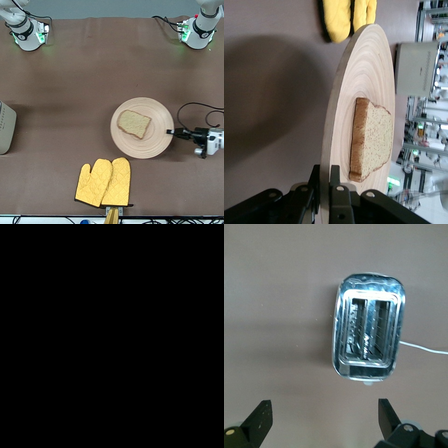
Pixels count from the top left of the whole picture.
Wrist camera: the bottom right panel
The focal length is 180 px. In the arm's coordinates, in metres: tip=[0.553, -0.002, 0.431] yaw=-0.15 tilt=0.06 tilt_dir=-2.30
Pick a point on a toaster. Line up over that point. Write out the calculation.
Toaster: pixel (368, 336)
Going straight down, the gripper lands at: (334, 344)
Error right in the picture ≈ 0.077 m
Error up in the picture ≈ 0.018 m
Picture right, in the arm's axes = (cos(yaw), sin(yaw)) = (cos(-0.15), sin(-0.15)) = (0.989, -0.149)
Picture up, in the arm's axes = (-sin(yaw), cos(yaw)) = (0.149, 0.989)
Move = error right × picture right + error up × picture up = 0.077 × (0.989, -0.149) + 0.018 × (0.149, 0.989) = (0.079, 0.006) m
Target = tip + move = (0.553, -0.002) + (0.079, 0.006) = (0.632, 0.004) m
Length of the move = √(0.079² + 0.006²) = 0.079 m
Lined up already (within 0.02 m)? 0.079 ≥ 0.02, so no
